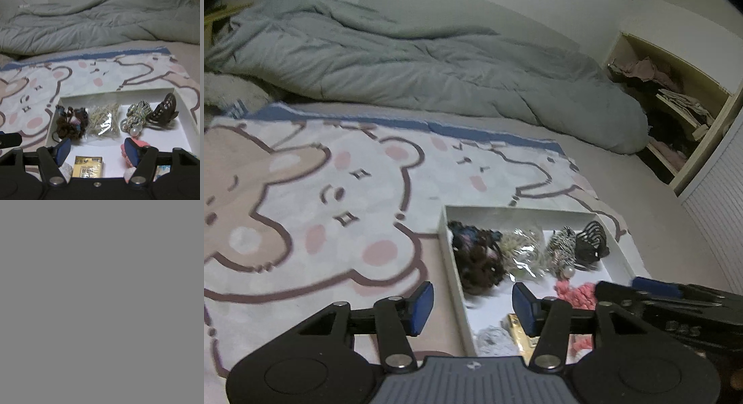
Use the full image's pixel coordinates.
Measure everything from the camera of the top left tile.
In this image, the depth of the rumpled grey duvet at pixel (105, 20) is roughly 71.8 centimeters.
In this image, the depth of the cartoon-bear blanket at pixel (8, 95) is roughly 47.6 centimeters.
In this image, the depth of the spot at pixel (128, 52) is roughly 59.9 centimeters.
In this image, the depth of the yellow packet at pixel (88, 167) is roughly 23.6 centimeters.
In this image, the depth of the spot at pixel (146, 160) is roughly 7.1 centimeters.
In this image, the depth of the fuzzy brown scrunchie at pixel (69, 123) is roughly 29.1 centimeters.
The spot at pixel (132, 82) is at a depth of 44.7 centimeters.
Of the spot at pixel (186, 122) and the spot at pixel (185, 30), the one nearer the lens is the spot at pixel (186, 122).
